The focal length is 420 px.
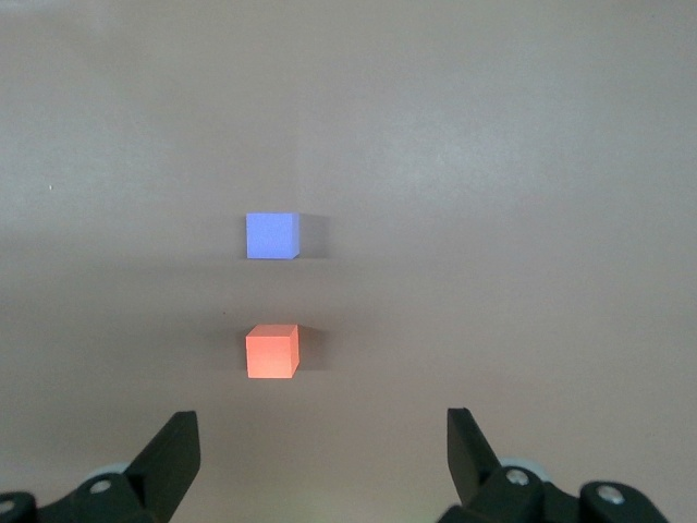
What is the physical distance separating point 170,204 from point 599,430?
0.726 metres

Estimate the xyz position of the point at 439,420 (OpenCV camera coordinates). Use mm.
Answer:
(135, 240, 644)

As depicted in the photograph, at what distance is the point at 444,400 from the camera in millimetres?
638

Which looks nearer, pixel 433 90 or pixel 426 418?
pixel 433 90

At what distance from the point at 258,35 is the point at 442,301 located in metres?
0.455

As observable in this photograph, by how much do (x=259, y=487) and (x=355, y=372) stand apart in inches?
9.99

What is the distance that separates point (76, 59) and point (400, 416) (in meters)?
0.707

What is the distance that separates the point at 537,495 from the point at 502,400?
1.922 ft

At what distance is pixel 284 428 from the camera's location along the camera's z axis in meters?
0.660

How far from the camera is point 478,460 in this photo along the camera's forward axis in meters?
0.116

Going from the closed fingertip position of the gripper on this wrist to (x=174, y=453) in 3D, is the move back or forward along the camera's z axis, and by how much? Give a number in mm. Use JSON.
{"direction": "back", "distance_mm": 35}

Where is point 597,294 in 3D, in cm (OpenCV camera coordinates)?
(35.4, 4.5, 60.2)

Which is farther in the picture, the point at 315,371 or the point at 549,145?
the point at 315,371

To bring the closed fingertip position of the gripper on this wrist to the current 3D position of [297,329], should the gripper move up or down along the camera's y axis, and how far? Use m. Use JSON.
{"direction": "down", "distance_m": 0.040}

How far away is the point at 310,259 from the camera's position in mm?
619

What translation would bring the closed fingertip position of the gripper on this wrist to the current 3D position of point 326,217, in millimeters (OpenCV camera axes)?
(-25, -126, 445)

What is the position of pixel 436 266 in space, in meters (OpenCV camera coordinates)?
(0.123, 0.005, 0.610)

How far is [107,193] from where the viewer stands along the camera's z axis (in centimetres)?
62.1

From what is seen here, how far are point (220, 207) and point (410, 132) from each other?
0.292 m

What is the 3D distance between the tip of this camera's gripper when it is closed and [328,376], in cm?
49.3

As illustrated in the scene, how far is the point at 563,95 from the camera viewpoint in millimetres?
567

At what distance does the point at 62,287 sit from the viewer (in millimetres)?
646

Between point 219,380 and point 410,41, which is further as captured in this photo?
point 219,380

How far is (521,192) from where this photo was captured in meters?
0.588

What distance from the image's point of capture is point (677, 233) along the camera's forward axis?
0.583 metres
